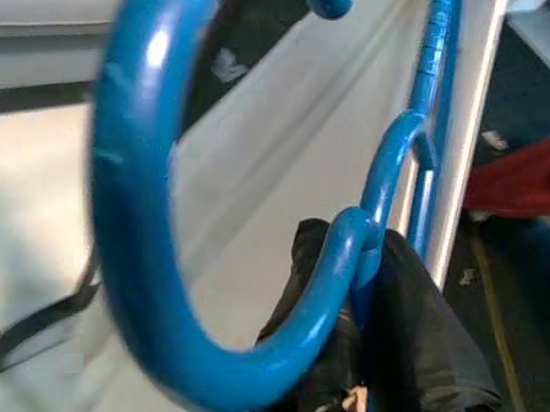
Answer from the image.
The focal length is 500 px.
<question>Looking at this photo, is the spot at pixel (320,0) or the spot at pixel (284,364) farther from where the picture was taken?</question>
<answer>The spot at pixel (320,0) is farther.</answer>
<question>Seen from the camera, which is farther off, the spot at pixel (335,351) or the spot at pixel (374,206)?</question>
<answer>The spot at pixel (374,206) is more distant.</answer>
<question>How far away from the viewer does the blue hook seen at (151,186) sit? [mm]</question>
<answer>73 millimeters or so.</answer>
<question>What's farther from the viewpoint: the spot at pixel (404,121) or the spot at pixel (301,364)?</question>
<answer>The spot at pixel (404,121) is the more distant one.</answer>
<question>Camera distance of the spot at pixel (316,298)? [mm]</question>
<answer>66 millimeters or so.</answer>
